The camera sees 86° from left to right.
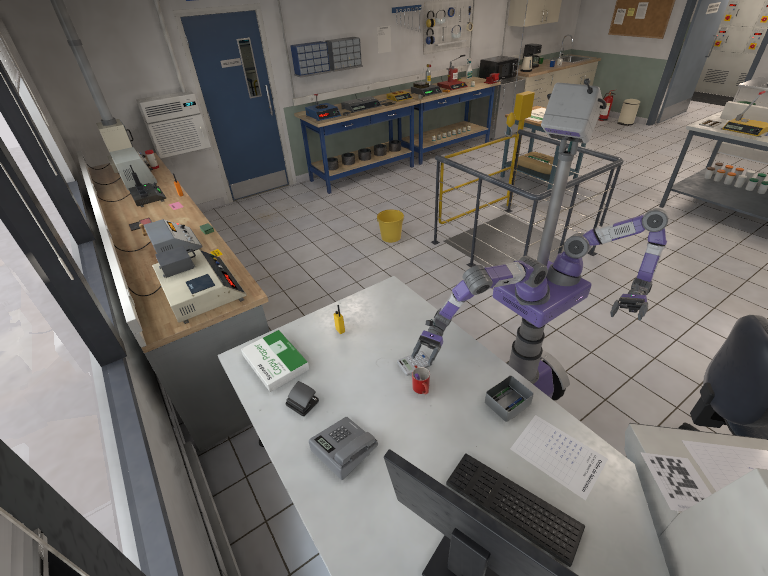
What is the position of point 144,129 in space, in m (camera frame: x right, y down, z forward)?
(-2.534, -1.677, 4.378)

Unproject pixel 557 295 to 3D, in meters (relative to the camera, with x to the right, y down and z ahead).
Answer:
(0.816, 0.035, 1.945)

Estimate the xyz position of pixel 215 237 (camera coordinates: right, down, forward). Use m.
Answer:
(-1.133, -0.340, 2.781)

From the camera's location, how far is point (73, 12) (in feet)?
11.984

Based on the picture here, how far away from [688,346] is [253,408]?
305.3 centimetres

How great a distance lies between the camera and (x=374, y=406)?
1.812 meters

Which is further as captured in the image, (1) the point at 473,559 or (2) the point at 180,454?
(2) the point at 180,454

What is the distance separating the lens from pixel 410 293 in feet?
7.972

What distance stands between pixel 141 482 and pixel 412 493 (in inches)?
33.88

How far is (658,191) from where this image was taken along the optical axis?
5.028 m

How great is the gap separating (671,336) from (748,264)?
1.469m

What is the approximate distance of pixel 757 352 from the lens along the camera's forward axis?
166.6cm

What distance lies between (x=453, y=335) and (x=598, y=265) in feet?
7.986

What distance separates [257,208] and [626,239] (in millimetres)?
4166

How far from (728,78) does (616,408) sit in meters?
9.006

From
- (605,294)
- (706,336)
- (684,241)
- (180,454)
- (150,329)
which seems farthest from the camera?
(684,241)

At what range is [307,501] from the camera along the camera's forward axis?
1498mm

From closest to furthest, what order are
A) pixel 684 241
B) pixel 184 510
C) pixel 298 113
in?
pixel 184 510 < pixel 684 241 < pixel 298 113

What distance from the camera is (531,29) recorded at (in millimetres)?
6790

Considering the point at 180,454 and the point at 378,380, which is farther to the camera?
the point at 180,454

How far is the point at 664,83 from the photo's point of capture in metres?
6.577

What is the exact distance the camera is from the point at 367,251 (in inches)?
166.73

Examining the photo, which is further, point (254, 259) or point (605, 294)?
point (254, 259)
